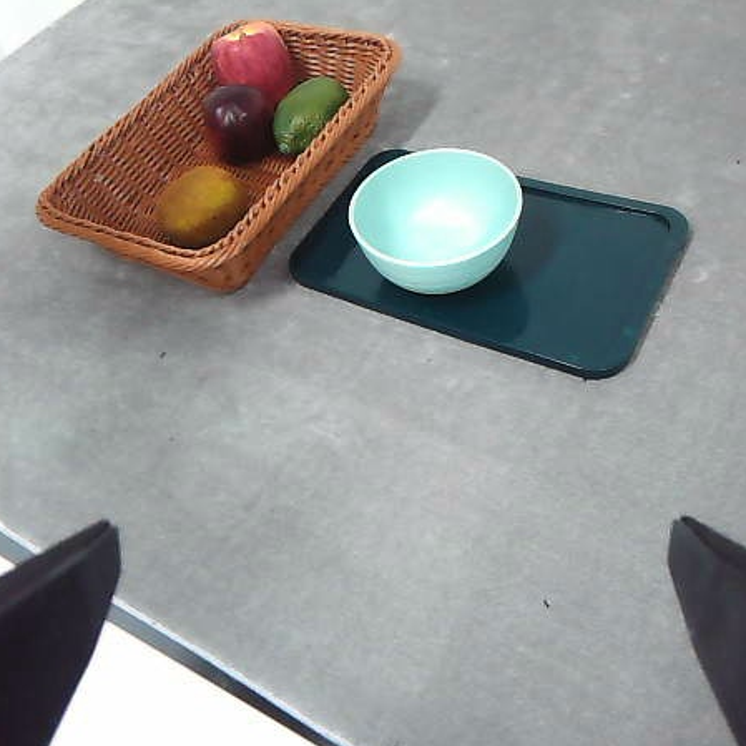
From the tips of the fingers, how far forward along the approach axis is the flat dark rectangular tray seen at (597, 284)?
40.4 cm
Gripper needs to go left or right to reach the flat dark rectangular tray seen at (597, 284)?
right
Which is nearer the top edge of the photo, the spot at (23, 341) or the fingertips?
the spot at (23, 341)
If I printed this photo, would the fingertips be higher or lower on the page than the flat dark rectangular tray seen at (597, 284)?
lower
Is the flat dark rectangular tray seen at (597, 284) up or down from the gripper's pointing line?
down
